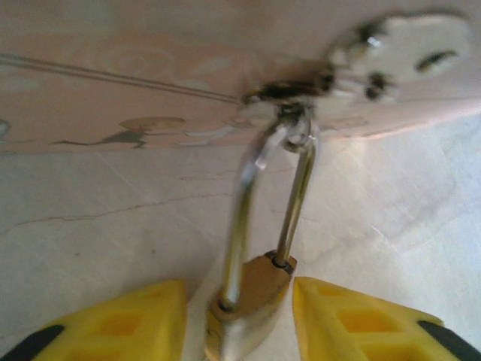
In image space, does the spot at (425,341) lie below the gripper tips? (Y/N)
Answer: Y
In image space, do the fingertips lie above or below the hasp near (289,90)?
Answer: below
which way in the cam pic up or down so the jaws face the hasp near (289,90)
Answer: up
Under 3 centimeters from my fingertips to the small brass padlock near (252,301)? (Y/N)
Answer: Y
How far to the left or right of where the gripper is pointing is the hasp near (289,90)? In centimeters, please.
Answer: 1.0 centimeters right
